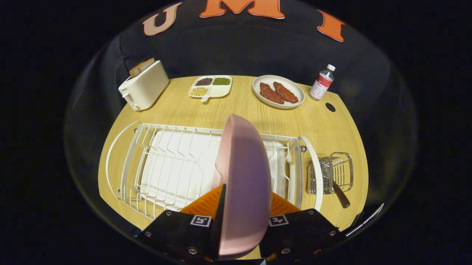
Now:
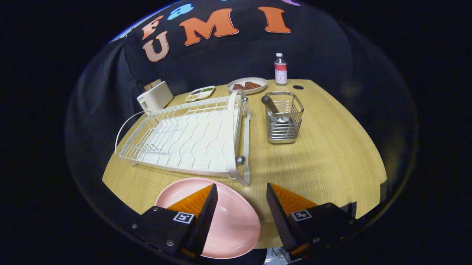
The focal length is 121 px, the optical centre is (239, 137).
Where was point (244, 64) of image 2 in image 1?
[275, 57]
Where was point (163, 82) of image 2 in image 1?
[158, 62]
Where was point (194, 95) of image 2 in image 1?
[203, 88]
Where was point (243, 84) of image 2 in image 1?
[272, 86]
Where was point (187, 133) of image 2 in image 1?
[210, 174]
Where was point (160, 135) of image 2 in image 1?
[163, 163]
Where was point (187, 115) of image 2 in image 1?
[199, 131]
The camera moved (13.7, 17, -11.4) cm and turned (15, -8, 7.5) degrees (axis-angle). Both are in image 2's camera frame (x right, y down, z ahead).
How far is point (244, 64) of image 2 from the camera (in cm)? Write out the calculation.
Same point in image 1: (275, 57)
Lens distortion: too large to triangulate
Estimated depth ≈ 55.9 cm
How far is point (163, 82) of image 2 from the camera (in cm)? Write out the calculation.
Same point in image 1: (158, 62)
Lens distortion: too large to triangulate
Estimated depth ≈ 52.1 cm
